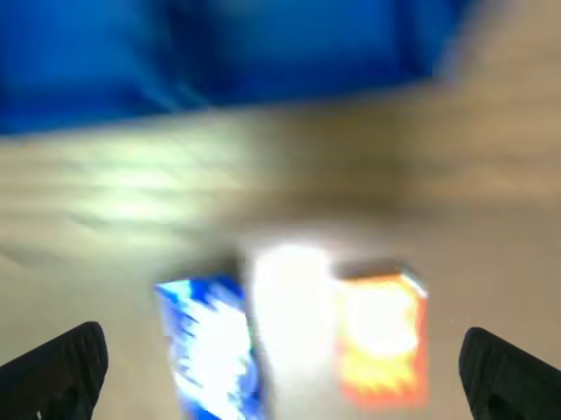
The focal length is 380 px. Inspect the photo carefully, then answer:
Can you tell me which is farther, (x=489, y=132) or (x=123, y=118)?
(x=489, y=132)

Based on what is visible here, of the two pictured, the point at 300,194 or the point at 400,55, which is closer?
the point at 400,55

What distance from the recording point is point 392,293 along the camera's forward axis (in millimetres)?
199

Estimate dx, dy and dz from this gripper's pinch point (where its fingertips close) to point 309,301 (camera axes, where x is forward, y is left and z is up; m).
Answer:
(0.104, -0.016, -0.012)

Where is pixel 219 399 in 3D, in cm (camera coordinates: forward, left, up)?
(17.9, 2.9, -9.1)

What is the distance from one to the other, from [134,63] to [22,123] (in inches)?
2.15

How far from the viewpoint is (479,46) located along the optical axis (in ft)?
0.61

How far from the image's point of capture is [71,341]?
0.281 ft

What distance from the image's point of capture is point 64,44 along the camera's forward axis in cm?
16.7

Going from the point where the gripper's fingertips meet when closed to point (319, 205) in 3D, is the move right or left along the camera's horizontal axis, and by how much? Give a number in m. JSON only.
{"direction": "right", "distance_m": 0.021}

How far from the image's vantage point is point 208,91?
6.69 inches

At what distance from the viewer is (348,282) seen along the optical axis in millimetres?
200

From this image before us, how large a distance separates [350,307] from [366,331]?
0.02m

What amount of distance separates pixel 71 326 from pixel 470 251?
0.21 m

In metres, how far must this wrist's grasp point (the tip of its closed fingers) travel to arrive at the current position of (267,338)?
0.11

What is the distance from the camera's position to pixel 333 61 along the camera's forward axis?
0.569ft

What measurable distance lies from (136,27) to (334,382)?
20.2 cm

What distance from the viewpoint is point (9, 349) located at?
19.6 centimetres

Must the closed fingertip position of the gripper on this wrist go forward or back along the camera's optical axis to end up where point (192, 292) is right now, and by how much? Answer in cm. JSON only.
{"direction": "forward", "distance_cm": 8.0}

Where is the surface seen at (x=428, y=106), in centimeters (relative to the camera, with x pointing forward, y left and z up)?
(19.0, -7.4, 5.2)

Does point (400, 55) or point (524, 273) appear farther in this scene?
point (524, 273)

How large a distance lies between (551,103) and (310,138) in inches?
4.86

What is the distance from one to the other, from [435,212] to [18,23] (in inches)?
8.56

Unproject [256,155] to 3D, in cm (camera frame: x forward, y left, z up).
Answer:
(18.9, 1.2, 2.7)

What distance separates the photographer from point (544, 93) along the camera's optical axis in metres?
0.19
